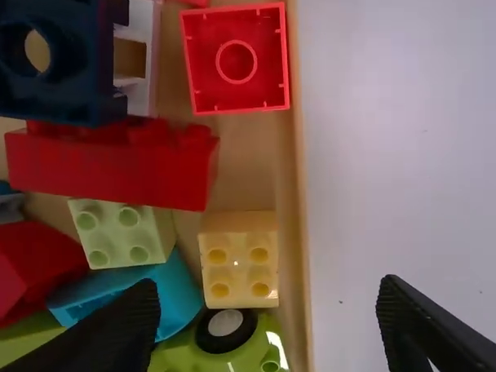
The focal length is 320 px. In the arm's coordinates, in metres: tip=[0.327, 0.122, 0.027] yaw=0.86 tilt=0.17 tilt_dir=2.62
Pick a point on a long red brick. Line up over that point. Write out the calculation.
Long red brick: pixel (110, 164)
Where the gripper would land: (272, 241)
Gap right in the image ≈ -0.052 m
Gap up in the image ≈ 0.036 m
Image right, in the arm's axes = (cos(yaw), sin(yaw)) = (cos(0.86), sin(0.86)) = (0.652, 0.758)
Image up, in the arm's axes = (-sin(yaw), cos(yaw)) = (-0.758, 0.652)
Move = gap right * image right + gap up * image up = -0.052 * (0.652, 0.758) + 0.036 * (-0.758, 0.652) = (-0.061, -0.016) m
Goal = tip + move = (0.327, 0.122) + (-0.061, -0.016) = (0.266, 0.106) m
Distance to move = sqrt((-0.061)^2 + (-0.016)^2) = 0.063 m
Lined up to begin with (within 0.02 m)? 0.063 >= 0.02, so no
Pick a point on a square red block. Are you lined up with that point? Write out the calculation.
Square red block: pixel (236, 58)
Where the gripper would land: (272, 241)
Gap right in the image ≈ -0.011 m
Gap up in the image ≈ 0.067 m
Image right, in the arm's axes = (cos(yaw), sin(yaw)) = (cos(0.86), sin(0.86)) = (0.652, 0.758)
Image up, in the arm's axes = (-sin(yaw), cos(yaw)) = (-0.758, 0.652)
Move = gap right * image right + gap up * image up = -0.011 * (0.652, 0.758) + 0.067 * (-0.758, 0.652) = (-0.058, 0.035) m
Goal = tip + move = (0.327, 0.122) + (-0.058, 0.035) = (0.269, 0.157) m
Distance to move = sqrt((-0.058)^2 + 0.035^2) = 0.068 m
Lined up (within 0.02 m)? 0.068 >= 0.02, so no
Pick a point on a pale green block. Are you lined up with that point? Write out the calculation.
Pale green block: pixel (122, 233)
Where the gripper would land: (272, 241)
Gap right in the image ≈ -0.058 m
Gap up in the image ≈ 0.004 m
Image right, in the arm's axes = (cos(yaw), sin(yaw)) = (cos(0.86), sin(0.86)) = (0.652, 0.758)
Image up, in the arm's axes = (-sin(yaw), cos(yaw)) = (-0.758, 0.652)
Move = gap right * image right + gap up * image up = -0.058 * (0.652, 0.758) + 0.004 * (-0.758, 0.652) = (-0.041, -0.041) m
Goal = tip + move = (0.327, 0.122) + (-0.041, -0.041) = (0.286, 0.081) m
Distance to move = sqrt((-0.041)^2 + (-0.041)^2) = 0.058 m
Lined up (within 0.02 m)? 0.058 >= 0.02, so no
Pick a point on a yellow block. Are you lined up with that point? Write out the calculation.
Yellow block: pixel (238, 262)
Where the gripper would land: (272, 241)
Gap right in the image ≈ -0.013 m
Gap up in the image ≈ -0.010 m
Image right, in the arm's axes = (cos(yaw), sin(yaw)) = (cos(0.86), sin(0.86)) = (0.652, 0.758)
Image up, in the arm's axes = (-sin(yaw), cos(yaw)) = (-0.758, 0.652)
Move = gap right * image right + gap up * image up = -0.013 * (0.652, 0.758) + (-0.010) * (-0.758, 0.652) = (-0.001, -0.016) m
Goal = tip + move = (0.327, 0.122) + (-0.001, -0.016) = (0.326, 0.106) m
Distance to move = sqrt((-0.001)^2 + (-0.016)^2) = 0.016 m
Lined up (within 0.02 m)? 0.016 < 0.02, so yes
